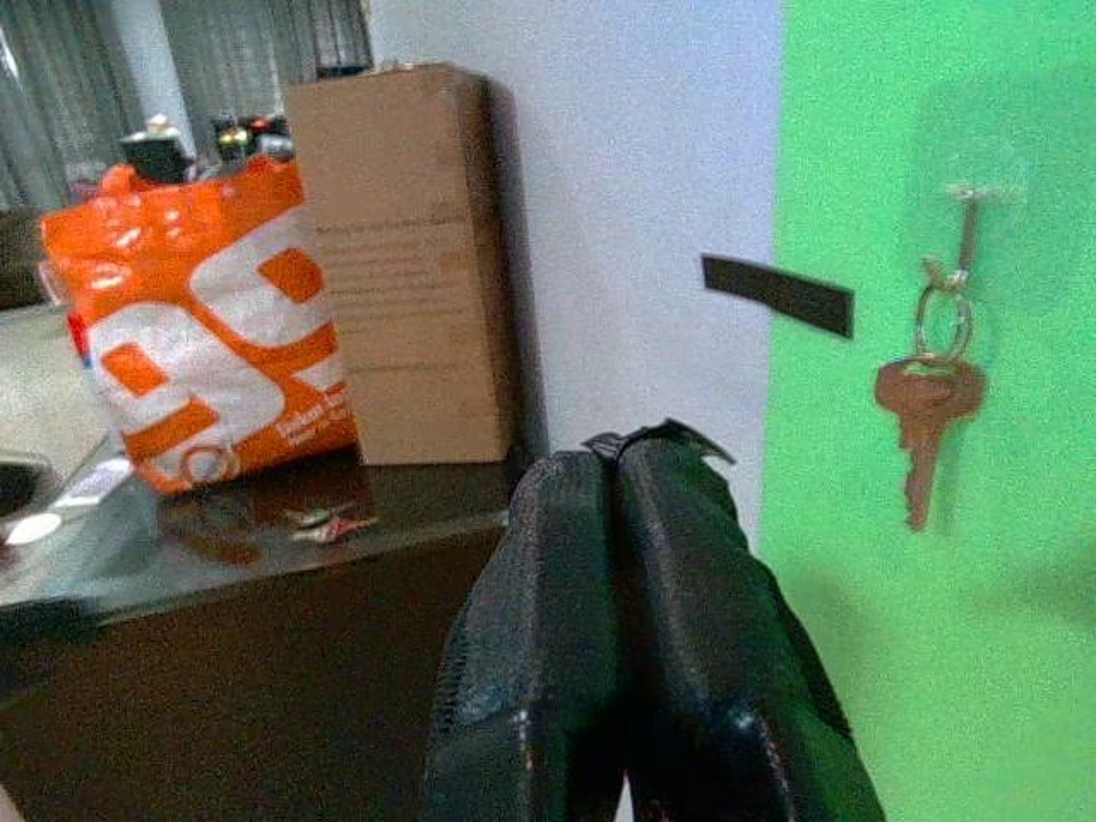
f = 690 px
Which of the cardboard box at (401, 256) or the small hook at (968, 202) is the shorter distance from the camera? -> The small hook is nearer the lens.
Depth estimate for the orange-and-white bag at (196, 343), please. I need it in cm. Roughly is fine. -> The orange-and-white bag at (196, 343) sits about 74 centimetres away.
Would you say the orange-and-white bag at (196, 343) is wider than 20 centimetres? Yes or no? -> yes
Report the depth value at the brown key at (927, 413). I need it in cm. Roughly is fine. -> 20 centimetres, roughly.
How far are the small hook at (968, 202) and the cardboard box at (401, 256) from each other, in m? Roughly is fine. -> 0.57 metres or so.
